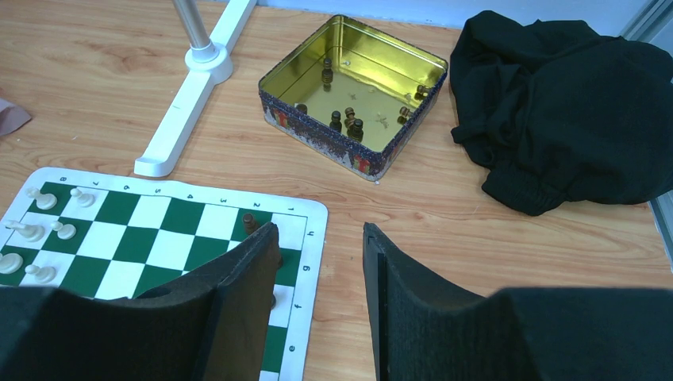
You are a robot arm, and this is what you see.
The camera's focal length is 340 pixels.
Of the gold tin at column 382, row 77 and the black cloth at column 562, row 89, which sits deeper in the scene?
gold tin

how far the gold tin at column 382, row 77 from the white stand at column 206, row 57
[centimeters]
23.2

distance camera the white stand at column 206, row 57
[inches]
17.1

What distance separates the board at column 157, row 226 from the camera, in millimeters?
353

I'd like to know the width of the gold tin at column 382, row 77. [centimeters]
17.9

